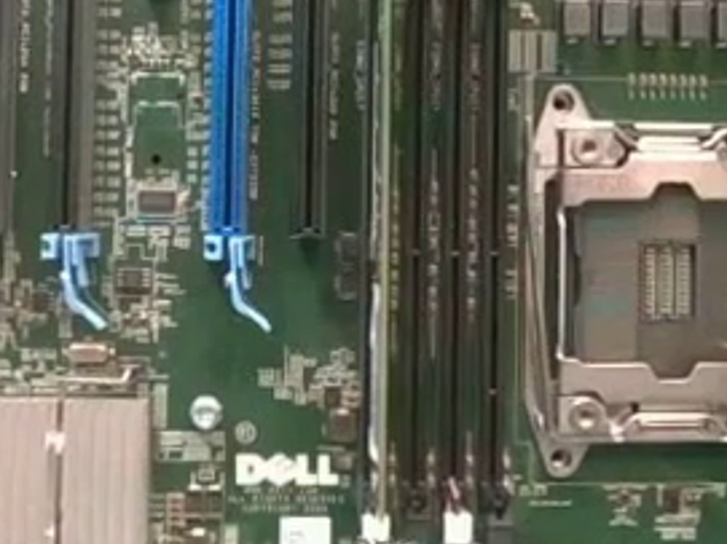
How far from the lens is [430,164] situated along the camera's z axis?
27.7 centimetres

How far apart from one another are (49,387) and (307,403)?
6.7cm

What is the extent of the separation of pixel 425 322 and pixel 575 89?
0.074m

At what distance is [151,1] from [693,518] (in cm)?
19.9

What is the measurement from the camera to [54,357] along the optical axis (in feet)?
0.913

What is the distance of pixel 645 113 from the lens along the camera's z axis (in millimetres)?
281

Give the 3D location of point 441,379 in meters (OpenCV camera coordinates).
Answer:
(0.020, 0.028, 0.279)

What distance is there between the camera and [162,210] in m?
0.277

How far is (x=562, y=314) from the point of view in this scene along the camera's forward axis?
0.276m

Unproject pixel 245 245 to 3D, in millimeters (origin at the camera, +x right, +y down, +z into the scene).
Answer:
(-30, -7, 267)

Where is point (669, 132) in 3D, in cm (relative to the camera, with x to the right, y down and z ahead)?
(8.1, -3.7, 27.8)

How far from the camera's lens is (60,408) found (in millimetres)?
272

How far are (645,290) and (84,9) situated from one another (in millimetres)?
164

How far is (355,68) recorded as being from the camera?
10.97 inches

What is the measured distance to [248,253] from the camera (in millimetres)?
269

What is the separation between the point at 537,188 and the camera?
278 mm

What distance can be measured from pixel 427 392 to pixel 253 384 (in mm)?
46

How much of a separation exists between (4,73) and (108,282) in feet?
0.197
